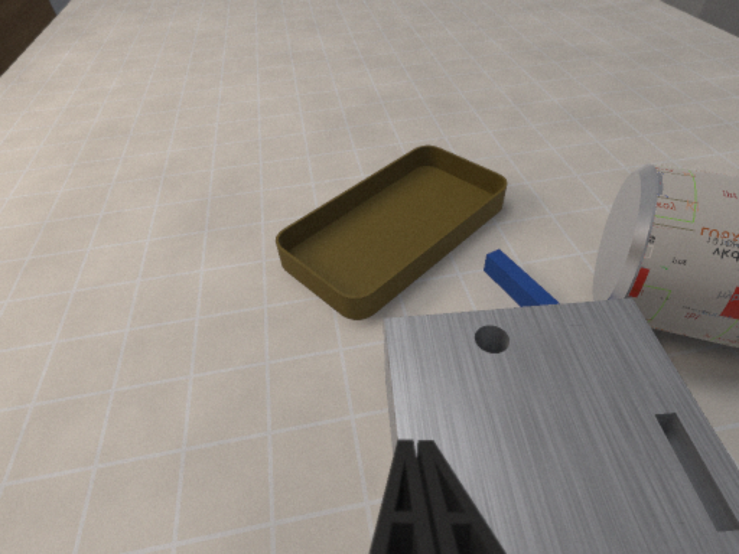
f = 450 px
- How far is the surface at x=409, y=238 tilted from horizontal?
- approx. 0 deg
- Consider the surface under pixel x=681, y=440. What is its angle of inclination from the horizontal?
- approx. 89 deg
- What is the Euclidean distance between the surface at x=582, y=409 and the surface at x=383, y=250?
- approx. 151 mm
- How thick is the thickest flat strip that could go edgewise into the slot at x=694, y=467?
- approx. 7 mm
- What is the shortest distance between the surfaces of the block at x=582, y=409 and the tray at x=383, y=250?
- approx. 39 mm
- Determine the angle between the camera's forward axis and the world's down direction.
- approx. 43 deg
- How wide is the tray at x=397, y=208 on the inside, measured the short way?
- approx. 70 mm
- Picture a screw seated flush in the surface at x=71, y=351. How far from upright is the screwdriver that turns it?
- approx. 0 deg
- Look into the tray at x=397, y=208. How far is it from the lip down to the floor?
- approx. 16 mm
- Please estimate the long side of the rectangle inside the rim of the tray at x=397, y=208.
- approx. 138 mm
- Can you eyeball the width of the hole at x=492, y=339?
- approx. 13 mm
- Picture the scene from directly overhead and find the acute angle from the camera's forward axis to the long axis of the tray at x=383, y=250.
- approx. 48 deg
